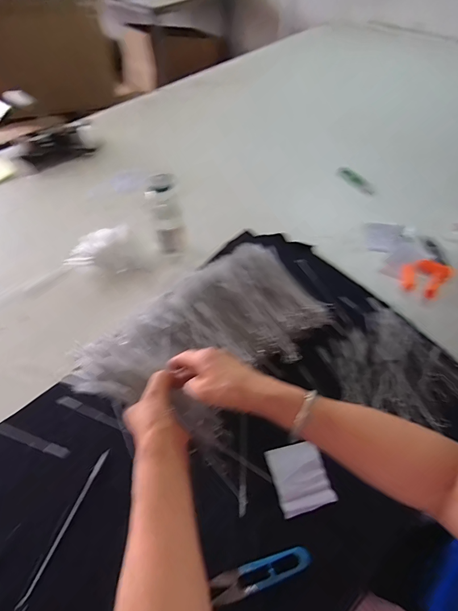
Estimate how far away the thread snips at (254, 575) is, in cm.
39.6
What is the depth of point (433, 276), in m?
0.665
